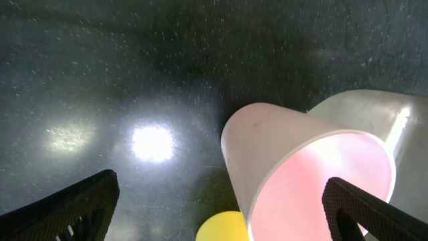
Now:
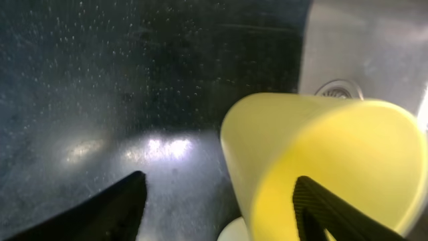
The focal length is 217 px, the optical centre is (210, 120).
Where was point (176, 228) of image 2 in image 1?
out of view
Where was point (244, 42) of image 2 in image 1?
[217, 175]
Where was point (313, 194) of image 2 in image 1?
on the gripper
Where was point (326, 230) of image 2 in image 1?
on the gripper
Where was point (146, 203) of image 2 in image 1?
on the gripper
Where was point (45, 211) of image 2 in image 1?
out of view
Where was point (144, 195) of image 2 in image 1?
on the gripper
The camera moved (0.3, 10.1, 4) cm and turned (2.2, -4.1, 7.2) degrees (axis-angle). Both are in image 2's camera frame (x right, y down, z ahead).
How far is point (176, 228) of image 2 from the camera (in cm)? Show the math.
Match in image 1: out of view, so can't triangulate
Estimated depth ≈ 16.3 cm
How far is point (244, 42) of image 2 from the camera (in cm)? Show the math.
Match in image 1: (217, 175)
Lens distortion: small
Corrected for the turn = (217, 175) rotated by (-2.2, 4.1, -7.2) degrees = (240, 182)
Parallax in y = 182 - 42 = 140 px
Pixels from centre = 182 - 120 = 62 px
Depth = (focal length · move down - pixels from centre · move ahead) / parallax = (217 · 10.1 - 62 · 4) / 140 = (2191.7 - 248) / 140 = 1943.7 / 140 = 13.9 cm
